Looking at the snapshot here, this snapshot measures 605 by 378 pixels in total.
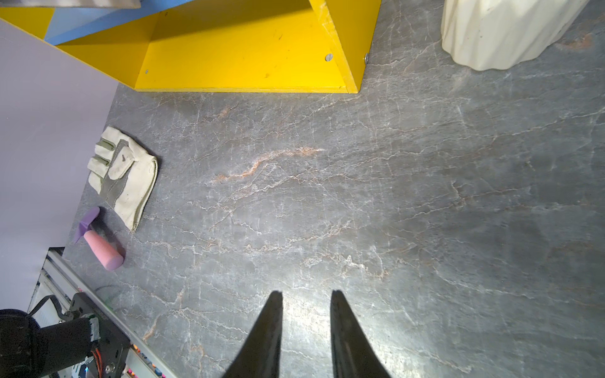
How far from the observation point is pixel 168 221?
33.6 cm

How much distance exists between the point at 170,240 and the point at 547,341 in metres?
0.413

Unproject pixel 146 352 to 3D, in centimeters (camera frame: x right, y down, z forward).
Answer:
(-22.5, 22.5, 30.3)

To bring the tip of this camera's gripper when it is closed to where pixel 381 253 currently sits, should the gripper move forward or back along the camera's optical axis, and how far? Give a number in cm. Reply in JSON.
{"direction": "forward", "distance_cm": 10.2}

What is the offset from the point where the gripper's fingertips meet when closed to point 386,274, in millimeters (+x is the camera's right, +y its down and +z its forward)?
(74, 26, 96)

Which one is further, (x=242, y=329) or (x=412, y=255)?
(x=242, y=329)

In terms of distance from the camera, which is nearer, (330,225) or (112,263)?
(330,225)

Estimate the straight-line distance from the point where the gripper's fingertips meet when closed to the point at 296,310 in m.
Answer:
0.145

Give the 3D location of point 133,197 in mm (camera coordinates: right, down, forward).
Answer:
(-308, 23, 383)

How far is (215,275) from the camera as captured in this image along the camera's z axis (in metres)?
0.275

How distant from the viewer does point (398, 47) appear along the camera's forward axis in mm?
228

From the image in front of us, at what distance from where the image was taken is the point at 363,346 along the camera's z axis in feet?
0.217

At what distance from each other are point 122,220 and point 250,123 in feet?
0.983

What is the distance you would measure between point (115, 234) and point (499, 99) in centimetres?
58.1

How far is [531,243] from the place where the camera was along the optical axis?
15.5cm

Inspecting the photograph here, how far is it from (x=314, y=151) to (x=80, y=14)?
1.108 feet

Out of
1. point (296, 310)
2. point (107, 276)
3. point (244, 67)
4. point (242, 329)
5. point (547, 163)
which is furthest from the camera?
point (107, 276)

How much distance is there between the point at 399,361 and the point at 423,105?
0.699 ft

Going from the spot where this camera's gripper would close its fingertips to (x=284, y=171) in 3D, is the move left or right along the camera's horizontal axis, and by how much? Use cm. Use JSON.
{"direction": "left", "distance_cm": 2.4}

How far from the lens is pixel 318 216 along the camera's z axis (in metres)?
0.230

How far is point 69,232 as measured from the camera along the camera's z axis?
0.516 metres

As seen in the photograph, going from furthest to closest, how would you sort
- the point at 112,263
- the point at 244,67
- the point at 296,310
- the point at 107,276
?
the point at 107,276
the point at 112,263
the point at 244,67
the point at 296,310

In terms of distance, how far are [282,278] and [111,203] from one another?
1.296 feet

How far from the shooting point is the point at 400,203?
19.8 cm

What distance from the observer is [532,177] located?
0.162 metres

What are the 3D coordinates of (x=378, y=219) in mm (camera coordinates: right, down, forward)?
(72, 32, 203)
